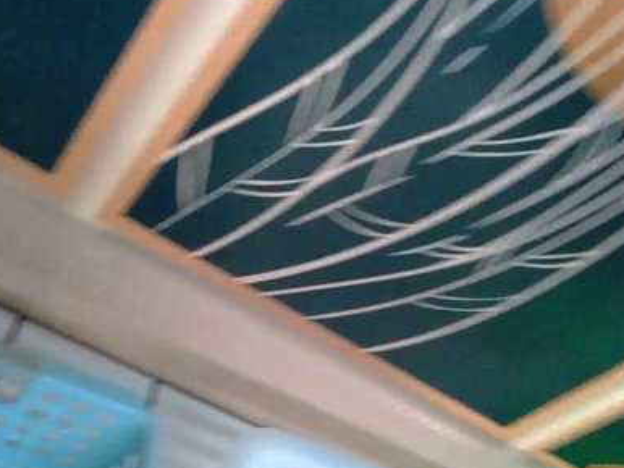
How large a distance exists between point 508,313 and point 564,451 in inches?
6.22

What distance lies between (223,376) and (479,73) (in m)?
0.25

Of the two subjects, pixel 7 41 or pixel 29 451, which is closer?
pixel 7 41

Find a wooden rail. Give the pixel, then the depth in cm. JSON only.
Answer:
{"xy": [217, 341], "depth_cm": 40.0}

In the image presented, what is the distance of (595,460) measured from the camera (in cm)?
48.5

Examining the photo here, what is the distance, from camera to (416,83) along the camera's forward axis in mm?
294

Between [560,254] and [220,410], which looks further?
[220,410]

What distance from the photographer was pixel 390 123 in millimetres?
307

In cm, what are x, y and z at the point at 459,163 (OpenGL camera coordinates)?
(7.1, 3.4, -32.1)

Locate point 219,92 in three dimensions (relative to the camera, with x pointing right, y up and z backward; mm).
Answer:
(-43, 65, -295)

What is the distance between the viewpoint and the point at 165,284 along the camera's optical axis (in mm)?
370

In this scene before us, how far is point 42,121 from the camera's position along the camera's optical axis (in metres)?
0.30

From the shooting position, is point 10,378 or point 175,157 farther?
point 175,157

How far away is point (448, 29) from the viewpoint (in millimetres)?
279

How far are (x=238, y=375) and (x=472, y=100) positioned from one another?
230mm

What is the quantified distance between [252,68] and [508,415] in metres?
0.30

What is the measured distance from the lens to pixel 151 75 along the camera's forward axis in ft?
0.95

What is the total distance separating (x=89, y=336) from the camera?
15.48 inches
